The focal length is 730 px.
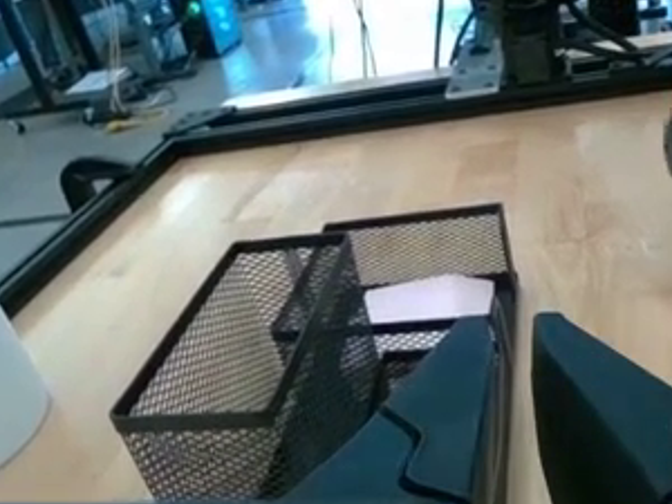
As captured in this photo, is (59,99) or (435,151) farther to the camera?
(59,99)

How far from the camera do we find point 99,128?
3.971 metres

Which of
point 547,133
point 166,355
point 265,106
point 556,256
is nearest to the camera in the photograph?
point 166,355

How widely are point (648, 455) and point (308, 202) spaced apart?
20.39 inches

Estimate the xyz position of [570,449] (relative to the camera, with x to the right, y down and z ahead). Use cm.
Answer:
(2.7, 2.3, 8.3)

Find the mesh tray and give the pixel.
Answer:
(321, 352)

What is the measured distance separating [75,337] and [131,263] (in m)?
0.086

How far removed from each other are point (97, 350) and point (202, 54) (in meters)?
4.345

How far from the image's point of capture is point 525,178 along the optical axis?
0.511 m

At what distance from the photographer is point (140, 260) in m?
0.559

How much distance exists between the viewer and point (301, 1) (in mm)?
4932

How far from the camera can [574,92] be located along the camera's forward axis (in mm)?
607

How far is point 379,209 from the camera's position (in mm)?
530

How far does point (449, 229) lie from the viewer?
1.263 feet

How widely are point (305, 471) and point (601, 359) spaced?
0.566ft

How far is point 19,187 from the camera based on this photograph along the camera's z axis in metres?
3.562

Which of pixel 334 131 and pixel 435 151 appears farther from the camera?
pixel 334 131

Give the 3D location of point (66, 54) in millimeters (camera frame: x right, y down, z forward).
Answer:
(-1461, -1087, 4147)
